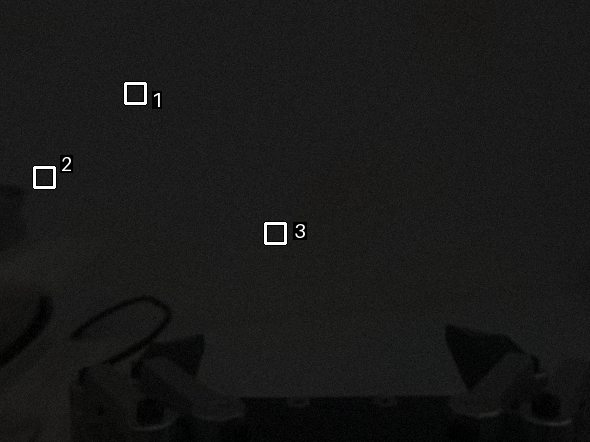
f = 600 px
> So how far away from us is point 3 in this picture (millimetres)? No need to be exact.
668 millimetres
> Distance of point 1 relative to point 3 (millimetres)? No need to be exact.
212 millimetres
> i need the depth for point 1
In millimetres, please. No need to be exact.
633 millimetres
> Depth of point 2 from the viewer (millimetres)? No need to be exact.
656 millimetres
